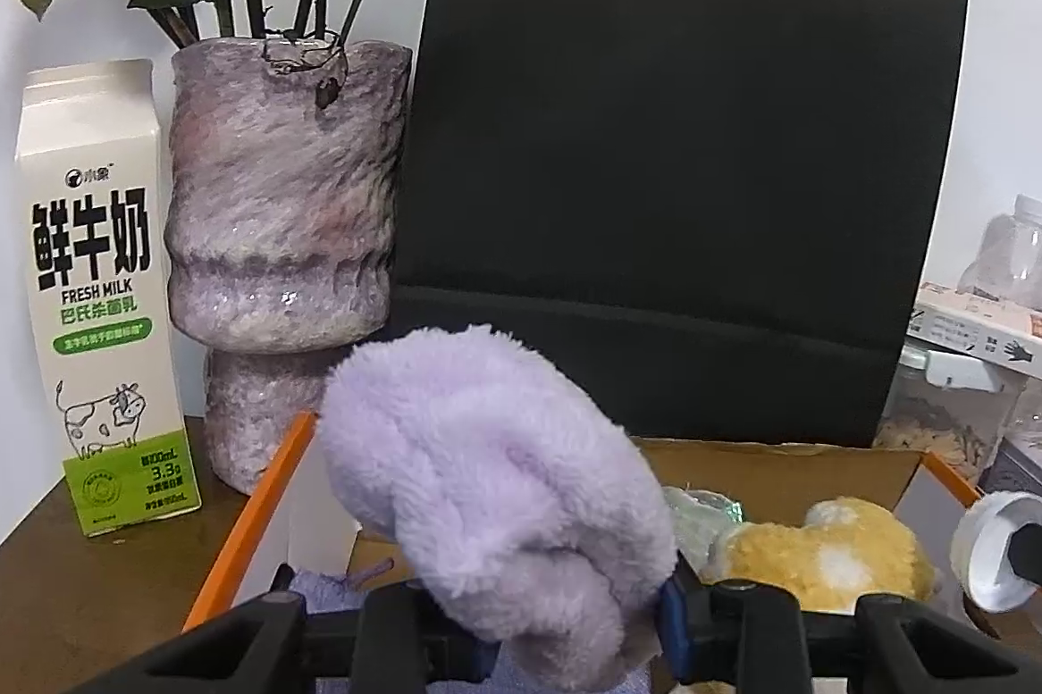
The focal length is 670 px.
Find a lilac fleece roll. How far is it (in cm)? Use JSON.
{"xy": [498, 493], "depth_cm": 9.5}
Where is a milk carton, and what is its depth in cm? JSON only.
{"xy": [105, 296], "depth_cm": 24.5}
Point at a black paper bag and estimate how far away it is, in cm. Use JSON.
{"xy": [676, 154], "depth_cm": 27.9}
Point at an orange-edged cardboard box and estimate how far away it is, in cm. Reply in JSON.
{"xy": [247, 511], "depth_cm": 21.3}
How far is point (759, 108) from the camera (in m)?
0.27
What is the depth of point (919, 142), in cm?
26.6
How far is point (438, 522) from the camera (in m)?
0.09
